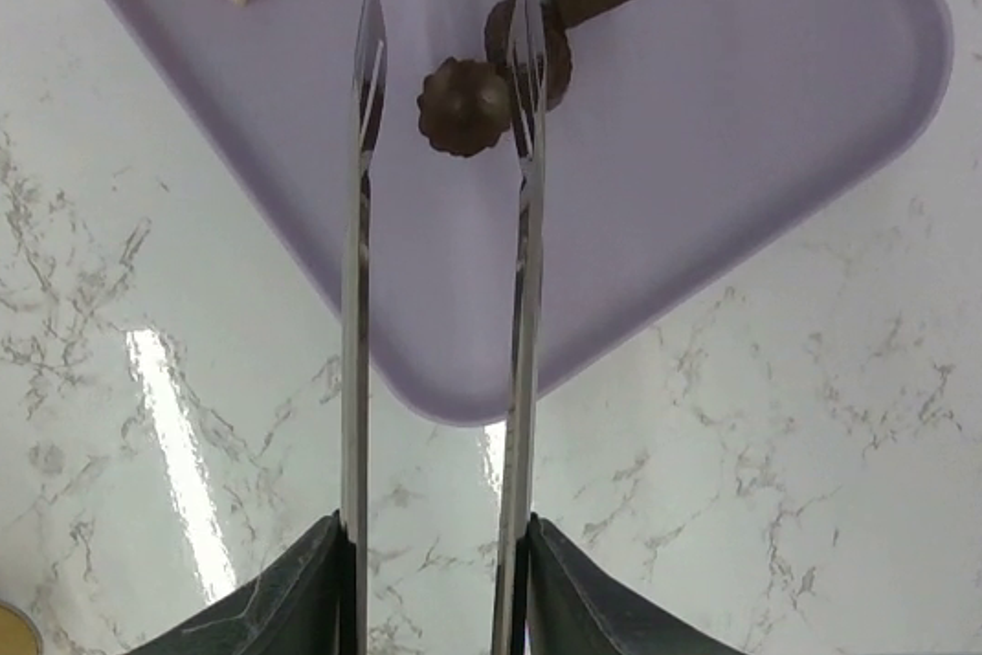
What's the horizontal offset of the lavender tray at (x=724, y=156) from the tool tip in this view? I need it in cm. It comes to 10.1 centimeters right.
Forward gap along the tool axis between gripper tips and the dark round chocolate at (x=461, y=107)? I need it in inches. Estimated 5.6 inches.
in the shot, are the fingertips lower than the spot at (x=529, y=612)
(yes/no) No.
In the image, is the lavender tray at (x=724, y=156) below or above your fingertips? In the image, the lavender tray at (x=724, y=156) is above the fingertips.
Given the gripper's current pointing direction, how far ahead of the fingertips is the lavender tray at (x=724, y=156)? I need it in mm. Roughly 153 millimeters ahead of the tips.
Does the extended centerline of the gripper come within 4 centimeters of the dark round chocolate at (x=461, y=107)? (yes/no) yes
